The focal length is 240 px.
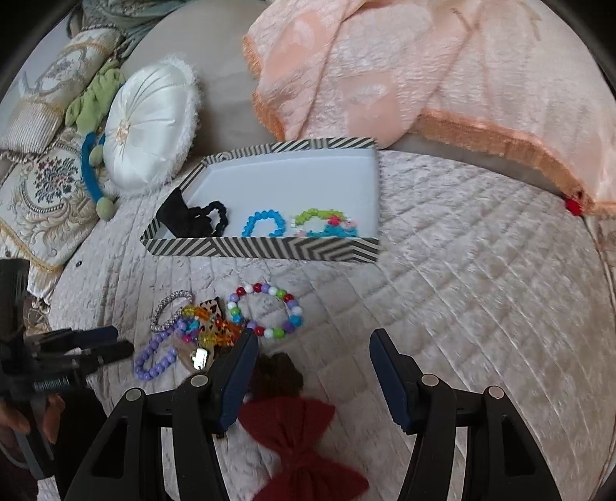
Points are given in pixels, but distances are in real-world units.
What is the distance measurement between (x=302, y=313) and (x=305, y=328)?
15mm

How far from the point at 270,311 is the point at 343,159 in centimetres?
27.3

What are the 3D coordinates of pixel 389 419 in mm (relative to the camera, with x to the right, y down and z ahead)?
(59, 108, 145)

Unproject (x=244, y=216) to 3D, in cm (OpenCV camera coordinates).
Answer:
(-9.0, -7.8, 30.9)

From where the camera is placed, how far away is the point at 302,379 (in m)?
0.173

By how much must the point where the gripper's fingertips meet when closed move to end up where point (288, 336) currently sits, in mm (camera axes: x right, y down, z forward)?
(-20, 19, 73)

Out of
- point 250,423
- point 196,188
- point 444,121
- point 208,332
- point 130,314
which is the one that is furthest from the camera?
point 196,188

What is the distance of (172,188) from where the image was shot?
0.441 metres

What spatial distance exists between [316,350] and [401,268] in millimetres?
115

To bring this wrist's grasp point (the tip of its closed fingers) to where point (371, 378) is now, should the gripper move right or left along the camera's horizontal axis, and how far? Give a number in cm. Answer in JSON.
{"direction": "right", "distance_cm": 4.6}

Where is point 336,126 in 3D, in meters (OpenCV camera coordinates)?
(0.047, -0.263, 0.364)

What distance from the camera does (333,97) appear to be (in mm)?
332

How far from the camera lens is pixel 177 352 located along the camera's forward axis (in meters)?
0.192

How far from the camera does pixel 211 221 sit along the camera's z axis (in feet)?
1.046

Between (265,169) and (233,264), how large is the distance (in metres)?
0.201

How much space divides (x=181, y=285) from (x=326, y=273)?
0.580 ft

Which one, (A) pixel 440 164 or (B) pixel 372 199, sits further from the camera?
(A) pixel 440 164

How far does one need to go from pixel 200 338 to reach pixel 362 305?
0.149 meters

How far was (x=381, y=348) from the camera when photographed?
0.284 feet

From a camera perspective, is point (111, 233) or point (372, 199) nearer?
point (372, 199)

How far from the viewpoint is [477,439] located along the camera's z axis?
0.137 feet

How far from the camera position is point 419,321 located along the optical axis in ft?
0.619

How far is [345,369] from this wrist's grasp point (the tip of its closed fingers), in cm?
6.7

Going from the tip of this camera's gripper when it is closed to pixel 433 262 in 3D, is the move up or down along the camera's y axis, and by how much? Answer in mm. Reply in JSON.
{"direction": "up", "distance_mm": 48}

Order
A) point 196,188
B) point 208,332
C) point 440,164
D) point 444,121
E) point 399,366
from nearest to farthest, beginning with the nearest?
1. point 399,366
2. point 208,332
3. point 444,121
4. point 440,164
5. point 196,188

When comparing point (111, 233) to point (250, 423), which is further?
point (111, 233)

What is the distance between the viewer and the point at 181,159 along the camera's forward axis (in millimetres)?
420
